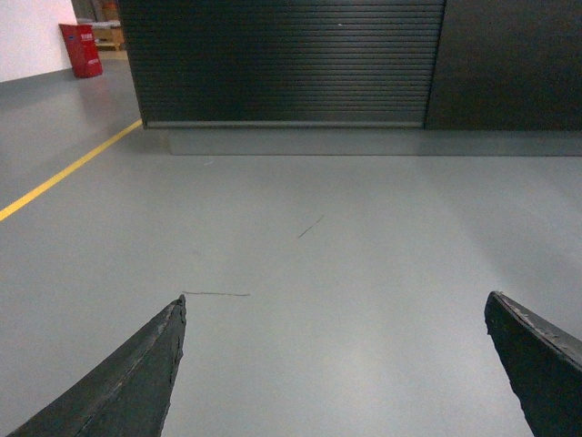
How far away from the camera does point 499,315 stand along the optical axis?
3.49 inches

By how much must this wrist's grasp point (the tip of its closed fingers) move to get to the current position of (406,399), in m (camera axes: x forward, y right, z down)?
(0.626, 0.209, 0.324)

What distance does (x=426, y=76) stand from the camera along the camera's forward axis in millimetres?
1538

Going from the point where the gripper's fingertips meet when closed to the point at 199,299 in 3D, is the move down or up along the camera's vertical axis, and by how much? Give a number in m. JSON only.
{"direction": "down", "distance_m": 0.178}

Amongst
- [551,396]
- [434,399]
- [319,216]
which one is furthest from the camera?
[319,216]

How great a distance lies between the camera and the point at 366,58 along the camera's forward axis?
1.51m

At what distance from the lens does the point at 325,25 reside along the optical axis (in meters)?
1.45

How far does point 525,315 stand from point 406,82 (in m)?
1.65

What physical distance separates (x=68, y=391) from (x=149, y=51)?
1.76 meters

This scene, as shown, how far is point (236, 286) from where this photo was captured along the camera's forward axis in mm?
1034

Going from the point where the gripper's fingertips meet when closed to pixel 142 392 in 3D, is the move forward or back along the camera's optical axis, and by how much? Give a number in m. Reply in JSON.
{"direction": "back", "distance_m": 0.024}

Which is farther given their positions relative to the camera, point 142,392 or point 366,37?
point 366,37

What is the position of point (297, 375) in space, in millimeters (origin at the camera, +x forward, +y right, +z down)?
(780, 0, 320)

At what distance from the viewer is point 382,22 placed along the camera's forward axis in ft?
4.72

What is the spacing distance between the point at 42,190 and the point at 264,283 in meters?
1.19

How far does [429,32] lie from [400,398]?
4.495 ft

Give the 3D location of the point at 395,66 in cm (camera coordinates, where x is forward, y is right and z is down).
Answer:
(152.0, 40.6, -66.9)

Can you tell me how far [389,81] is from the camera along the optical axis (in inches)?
61.08

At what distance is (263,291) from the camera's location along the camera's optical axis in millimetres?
1014

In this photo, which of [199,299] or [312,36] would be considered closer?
[199,299]

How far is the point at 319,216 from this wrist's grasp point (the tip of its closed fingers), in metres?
1.26

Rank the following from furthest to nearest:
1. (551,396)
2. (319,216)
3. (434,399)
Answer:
(319,216) > (434,399) > (551,396)

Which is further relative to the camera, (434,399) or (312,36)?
(312,36)

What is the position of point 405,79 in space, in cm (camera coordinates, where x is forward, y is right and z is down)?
(154.5, 45.5, -62.2)

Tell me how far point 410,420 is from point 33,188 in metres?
1.72

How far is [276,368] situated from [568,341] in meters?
0.78

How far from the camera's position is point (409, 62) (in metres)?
1.51
